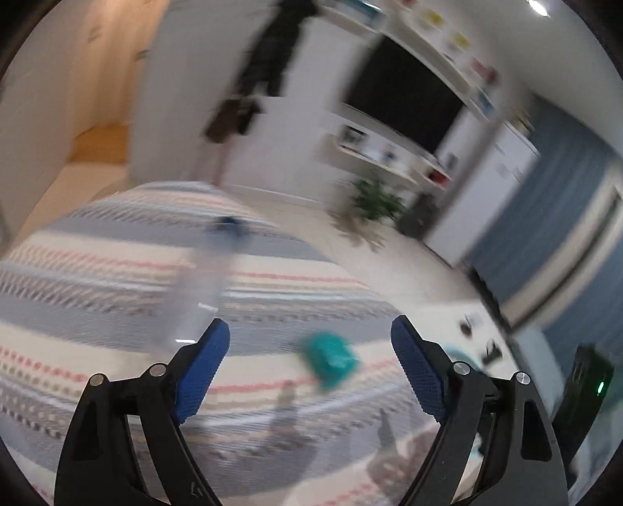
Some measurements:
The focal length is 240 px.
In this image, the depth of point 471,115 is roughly 165 centimetres.
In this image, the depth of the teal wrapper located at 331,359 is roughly 20 centimetres.
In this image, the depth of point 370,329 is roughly 28 centimetres.
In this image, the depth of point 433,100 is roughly 143 centimetres.
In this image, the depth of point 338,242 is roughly 180 centimetres.
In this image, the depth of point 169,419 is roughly 5 centimetres.
